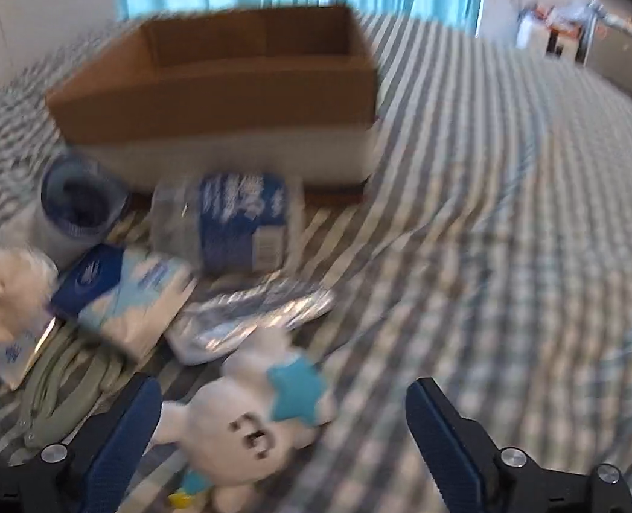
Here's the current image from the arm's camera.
Input: Distance of the tissue pack at (128, 296) from the lens, in cm?
Output: 15.9 centimetres.
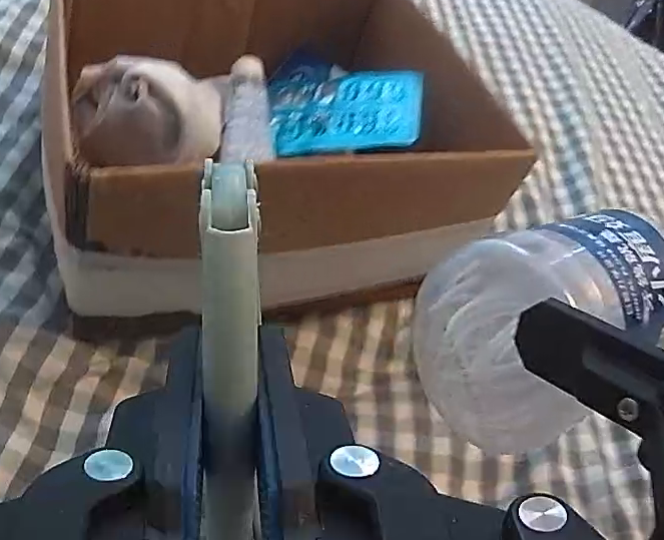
Input: Distance of the spot at (365, 39) from the lens, in cm?
Output: 40.8 centimetres.
